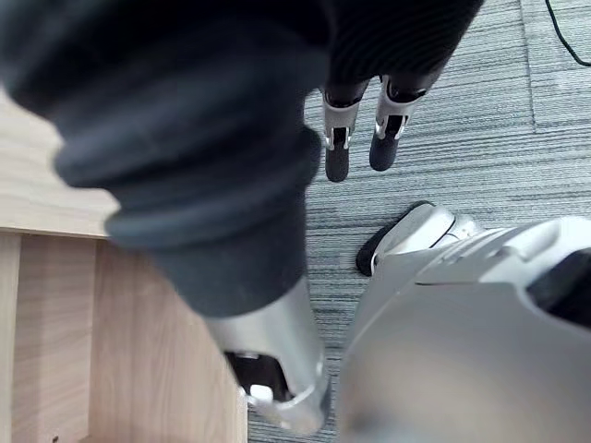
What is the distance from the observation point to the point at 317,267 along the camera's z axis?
585 millimetres

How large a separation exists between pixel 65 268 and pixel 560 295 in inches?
28.67

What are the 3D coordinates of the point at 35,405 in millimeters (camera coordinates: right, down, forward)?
(-466, 319, 498)

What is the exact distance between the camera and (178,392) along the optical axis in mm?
559

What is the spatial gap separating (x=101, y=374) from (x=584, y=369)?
0.769 meters

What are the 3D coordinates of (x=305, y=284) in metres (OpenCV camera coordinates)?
(0.004, 0.014, 0.074)

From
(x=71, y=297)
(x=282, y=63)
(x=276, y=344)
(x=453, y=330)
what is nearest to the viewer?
(x=282, y=63)

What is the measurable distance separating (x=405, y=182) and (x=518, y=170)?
0.200 metres

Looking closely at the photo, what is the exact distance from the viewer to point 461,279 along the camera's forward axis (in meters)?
0.125

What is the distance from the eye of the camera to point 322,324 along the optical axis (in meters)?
0.574

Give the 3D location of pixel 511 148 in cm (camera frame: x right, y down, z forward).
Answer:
(41.9, -16.0, 52.0)

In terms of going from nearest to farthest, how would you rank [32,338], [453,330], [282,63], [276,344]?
[282,63]
[276,344]
[453,330]
[32,338]

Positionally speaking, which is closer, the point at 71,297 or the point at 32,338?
the point at 32,338

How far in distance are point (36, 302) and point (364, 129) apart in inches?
28.36

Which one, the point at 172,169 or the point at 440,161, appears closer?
the point at 172,169

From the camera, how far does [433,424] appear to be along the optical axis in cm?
9.2

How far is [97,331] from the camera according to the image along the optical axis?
61.3cm

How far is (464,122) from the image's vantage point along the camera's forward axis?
1.764 ft

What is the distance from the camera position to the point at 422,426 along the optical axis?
0.310ft

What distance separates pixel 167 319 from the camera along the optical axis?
1.902ft

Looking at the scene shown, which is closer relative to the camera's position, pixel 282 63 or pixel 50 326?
pixel 282 63

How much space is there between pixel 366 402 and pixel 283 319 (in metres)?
0.077

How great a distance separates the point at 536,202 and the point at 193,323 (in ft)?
2.287
